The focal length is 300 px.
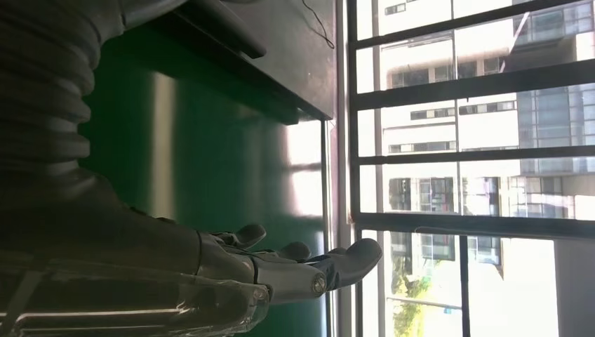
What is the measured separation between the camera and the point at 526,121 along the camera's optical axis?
1.946 m

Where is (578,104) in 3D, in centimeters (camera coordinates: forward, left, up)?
(183.6, -172.9, 41.5)

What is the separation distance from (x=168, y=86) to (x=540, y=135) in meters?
2.324

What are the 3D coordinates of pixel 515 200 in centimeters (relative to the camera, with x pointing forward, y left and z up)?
(196.5, -143.7, -18.3)

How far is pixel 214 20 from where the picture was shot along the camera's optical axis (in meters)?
0.335

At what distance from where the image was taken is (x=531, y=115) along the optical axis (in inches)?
76.14

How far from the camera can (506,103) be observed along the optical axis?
198.9 cm

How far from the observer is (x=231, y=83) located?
0.451 m

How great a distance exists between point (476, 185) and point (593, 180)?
0.605 meters

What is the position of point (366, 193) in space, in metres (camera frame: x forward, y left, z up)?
(2.397, -0.555, -0.165)

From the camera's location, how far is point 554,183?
187.8 cm

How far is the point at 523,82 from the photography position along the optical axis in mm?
1937

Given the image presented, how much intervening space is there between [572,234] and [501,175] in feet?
1.632

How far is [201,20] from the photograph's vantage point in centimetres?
33.2

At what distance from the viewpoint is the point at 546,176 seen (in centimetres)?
189.7

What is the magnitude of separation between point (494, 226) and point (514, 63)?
42.24 inches

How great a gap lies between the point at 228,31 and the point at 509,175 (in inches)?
87.28

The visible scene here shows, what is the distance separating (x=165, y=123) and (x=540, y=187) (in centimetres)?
231.8
